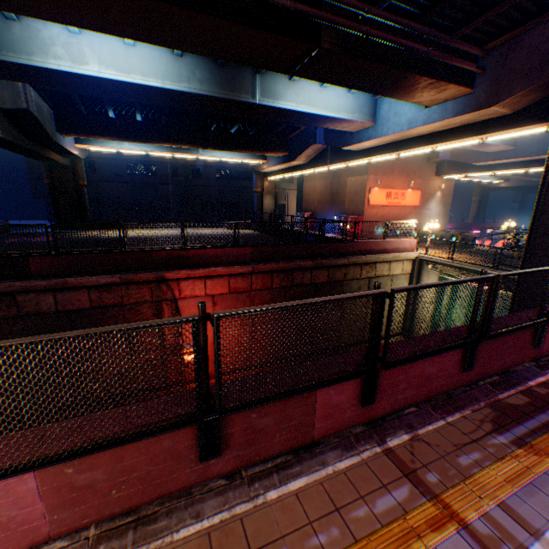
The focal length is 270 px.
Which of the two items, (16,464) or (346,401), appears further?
(346,401)

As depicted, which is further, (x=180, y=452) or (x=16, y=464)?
(x=180, y=452)

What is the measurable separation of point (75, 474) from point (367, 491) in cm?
317

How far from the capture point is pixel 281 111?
14000 mm

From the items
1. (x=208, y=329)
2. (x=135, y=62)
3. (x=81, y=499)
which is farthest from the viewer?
(x=208, y=329)

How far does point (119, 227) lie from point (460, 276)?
61.2 feet

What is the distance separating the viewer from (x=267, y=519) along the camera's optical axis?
9.73ft

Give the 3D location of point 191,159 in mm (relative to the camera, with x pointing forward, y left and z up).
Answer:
(43844, 13222, 18428)

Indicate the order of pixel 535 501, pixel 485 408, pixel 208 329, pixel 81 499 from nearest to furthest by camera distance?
pixel 81 499, pixel 535 501, pixel 485 408, pixel 208 329

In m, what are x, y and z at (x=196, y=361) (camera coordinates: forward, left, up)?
(2.70, 0.77, -0.86)

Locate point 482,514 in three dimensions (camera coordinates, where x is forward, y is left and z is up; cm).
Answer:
(306, -232, -267)

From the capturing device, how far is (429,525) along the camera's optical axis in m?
2.94

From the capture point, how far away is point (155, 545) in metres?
2.72

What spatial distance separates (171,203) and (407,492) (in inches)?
1750

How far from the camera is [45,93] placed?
55.0 ft

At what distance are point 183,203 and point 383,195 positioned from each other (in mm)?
31453

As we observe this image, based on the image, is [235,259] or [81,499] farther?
[235,259]

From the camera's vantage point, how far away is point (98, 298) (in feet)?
38.7

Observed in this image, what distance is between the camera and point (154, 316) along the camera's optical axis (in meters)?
13.0

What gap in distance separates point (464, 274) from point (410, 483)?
17459mm

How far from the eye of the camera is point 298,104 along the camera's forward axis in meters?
13.8

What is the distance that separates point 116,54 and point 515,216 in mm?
77024

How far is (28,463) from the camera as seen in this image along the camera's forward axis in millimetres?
2316
